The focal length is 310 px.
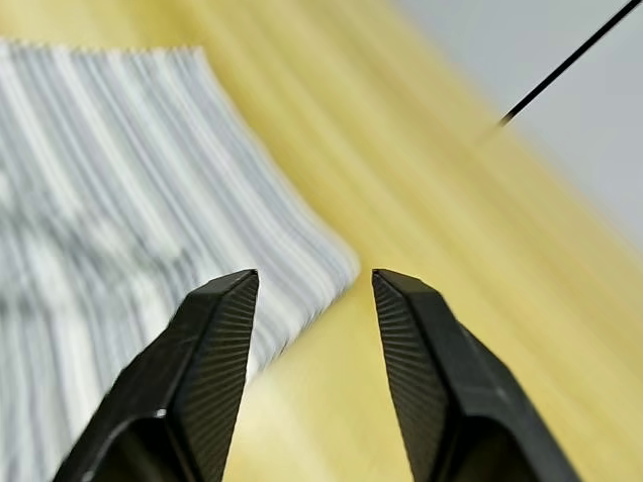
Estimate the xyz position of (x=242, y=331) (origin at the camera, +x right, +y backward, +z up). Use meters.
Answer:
(-0.022, -0.082, -0.025)

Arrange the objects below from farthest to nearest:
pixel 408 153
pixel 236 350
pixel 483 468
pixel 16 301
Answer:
pixel 408 153 → pixel 16 301 → pixel 236 350 → pixel 483 468

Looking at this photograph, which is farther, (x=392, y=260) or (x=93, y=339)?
(x=392, y=260)

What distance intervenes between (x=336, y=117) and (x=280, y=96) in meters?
0.066

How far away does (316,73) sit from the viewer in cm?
38.7

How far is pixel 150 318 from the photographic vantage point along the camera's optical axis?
15.5 centimetres

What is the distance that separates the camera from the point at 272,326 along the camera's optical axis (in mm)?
180

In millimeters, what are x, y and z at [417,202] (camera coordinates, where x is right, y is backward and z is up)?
(104, -337, 41)

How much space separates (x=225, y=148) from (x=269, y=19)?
0.255 meters

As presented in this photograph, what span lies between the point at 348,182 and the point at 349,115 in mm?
114

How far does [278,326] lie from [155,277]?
0.074m

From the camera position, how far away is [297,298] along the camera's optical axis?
0.651ft

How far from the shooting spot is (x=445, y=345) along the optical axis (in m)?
0.060

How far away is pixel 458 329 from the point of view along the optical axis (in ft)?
0.207

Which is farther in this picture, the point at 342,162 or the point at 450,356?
the point at 342,162

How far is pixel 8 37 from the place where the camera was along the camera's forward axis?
21.1 cm

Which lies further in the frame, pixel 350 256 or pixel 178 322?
pixel 350 256

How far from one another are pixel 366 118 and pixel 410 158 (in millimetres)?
73

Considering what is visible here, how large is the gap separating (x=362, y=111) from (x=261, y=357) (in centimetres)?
32.6

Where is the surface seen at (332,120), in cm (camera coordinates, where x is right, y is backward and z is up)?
(1.2, -34.5, 13.2)

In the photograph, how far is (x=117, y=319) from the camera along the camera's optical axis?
149 mm

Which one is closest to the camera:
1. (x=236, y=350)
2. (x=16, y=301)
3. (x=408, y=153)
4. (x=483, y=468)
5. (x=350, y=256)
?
(x=483, y=468)

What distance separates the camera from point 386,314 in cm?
8.4
